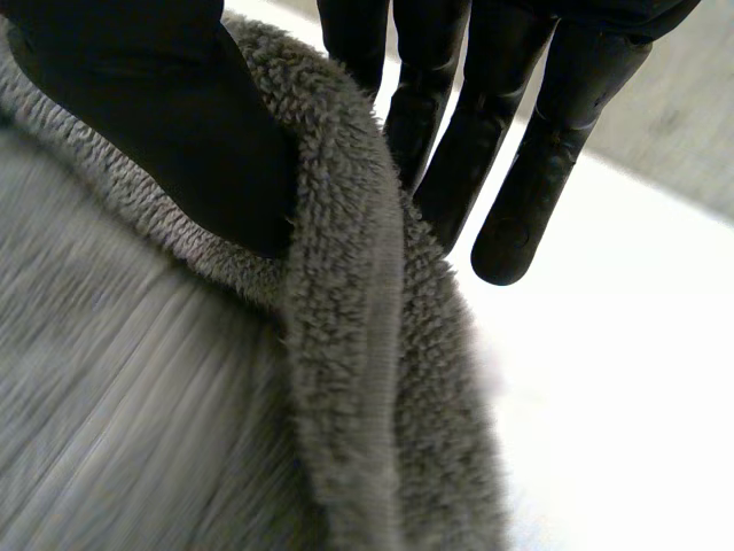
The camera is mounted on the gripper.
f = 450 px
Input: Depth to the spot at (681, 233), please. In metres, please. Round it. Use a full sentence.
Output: The distance between the lens and the spot at (681, 233) is 0.44 metres.
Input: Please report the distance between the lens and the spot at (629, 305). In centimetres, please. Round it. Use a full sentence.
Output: Looking through the camera, the spot at (629, 305) is about 28 centimetres away.
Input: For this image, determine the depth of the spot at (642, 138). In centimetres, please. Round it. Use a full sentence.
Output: The spot at (642, 138) appears at a camera distance of 56 centimetres.
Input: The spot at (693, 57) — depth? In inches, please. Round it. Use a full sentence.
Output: The camera is separated from the spot at (693, 57) by 20 inches.
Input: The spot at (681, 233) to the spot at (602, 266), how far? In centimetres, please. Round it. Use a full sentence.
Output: The 3D distance between the spot at (681, 233) and the spot at (602, 266) comes to 19 centimetres.
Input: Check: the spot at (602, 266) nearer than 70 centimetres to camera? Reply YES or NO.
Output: YES
